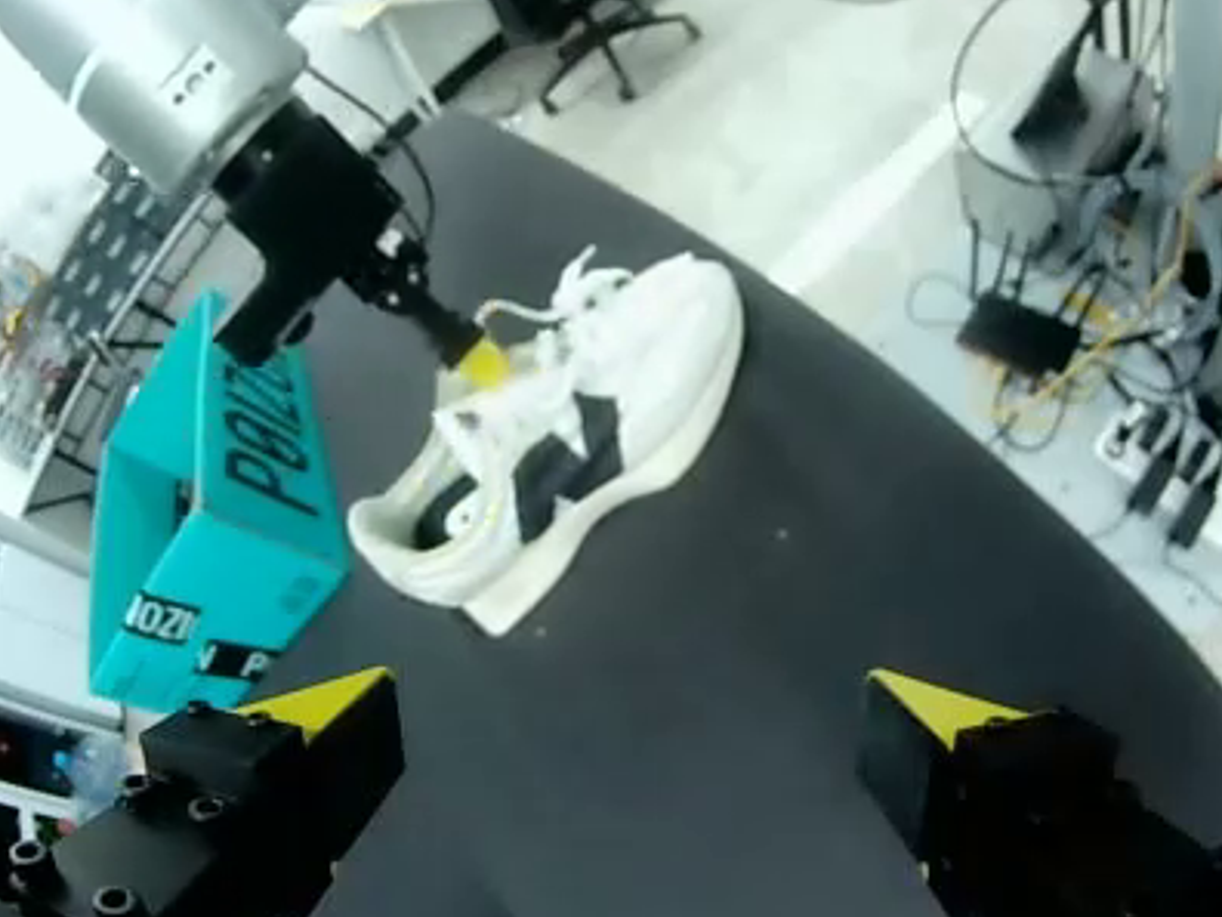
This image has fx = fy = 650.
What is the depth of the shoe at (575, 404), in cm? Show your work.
Actual span ~ 26.1 cm
Edge pixels: (445, 603), (673, 257)
Span in the image = sqrt((673 - 445)**2 + (603 - 257)**2) = 414 px
Distance = focal length * actual span / span in the image = 650 * 26.1 / 414 = 41.0 cm
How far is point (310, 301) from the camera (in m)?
0.270
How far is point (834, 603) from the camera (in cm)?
32.5
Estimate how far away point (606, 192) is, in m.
0.582
